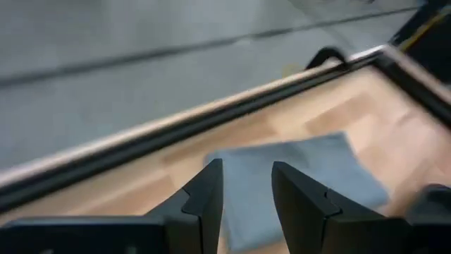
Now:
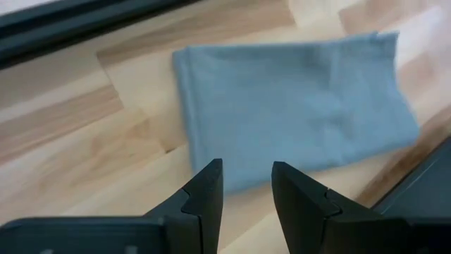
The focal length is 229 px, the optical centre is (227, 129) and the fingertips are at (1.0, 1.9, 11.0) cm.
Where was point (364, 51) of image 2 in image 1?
[326, 143]
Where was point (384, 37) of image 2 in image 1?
[335, 134]
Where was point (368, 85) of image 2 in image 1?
[336, 164]
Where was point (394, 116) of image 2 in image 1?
[363, 183]
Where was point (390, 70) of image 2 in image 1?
[349, 154]
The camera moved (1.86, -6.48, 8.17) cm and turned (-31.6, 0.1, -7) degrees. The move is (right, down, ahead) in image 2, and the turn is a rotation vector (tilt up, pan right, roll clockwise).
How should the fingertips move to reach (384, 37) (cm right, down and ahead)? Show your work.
In image 1: (335, 134)
Lens distortion: small
Without the rotation = (335, 134) rotated by (31.6, -0.1, 7) degrees = (356, 12)
Disparity in x = 356 − 384 = -28 px
Pixels from centre = 356 − 227 = 129 px
Depth = (focal length × move right − pixels from centre × move ahead) ÷ disparity = (229 × 1.86 − 129 × 8.17) ÷ (-28) = (425.94 − 1053.93) ÷ (-28) = -627.99 ÷ (-28) = 22.4 cm
Right of the camera ≈ 15.6 cm
Down from the camera ≈ -9.1 cm
From the fingertips = (right, down, depth) − fingertips = (15.6, -9.1, 22.4) − (1.0, 1.9, 11.0) = (14.6, -11.0, 11.4) cm
Between the fingers? no
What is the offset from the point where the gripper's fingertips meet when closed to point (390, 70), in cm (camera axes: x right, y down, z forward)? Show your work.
In image 1: (349, 154)
Lens distortion: small
Without the rotation = (349, 154) rotated by (31.6, -0.1, 7) degrees = (362, 38)
Disparity in y = 38 − 70 = -32 px
Pixels from centre = 38 − 129 = -91 px
Depth = (focal length × move down − pixels from centre × move ahead) ÷ disparity = (229 × (-6.48) − (-91) × 8.17) ÷ (-32) = (-1483.92 − (-743.47)) ÷ (-32) = -740.45 ÷ (-32) = 23.1 cm
Right of the camera ≈ 16.7 cm
Down from the camera ≈ -5.9 cm
From the fingertips = (right, down, depth) − fingertips = (16.7, -5.9, 23.1) − (1.0, 1.9, 11.0) = (15.7, -7.8, 12.1) cm
Between the fingers? no
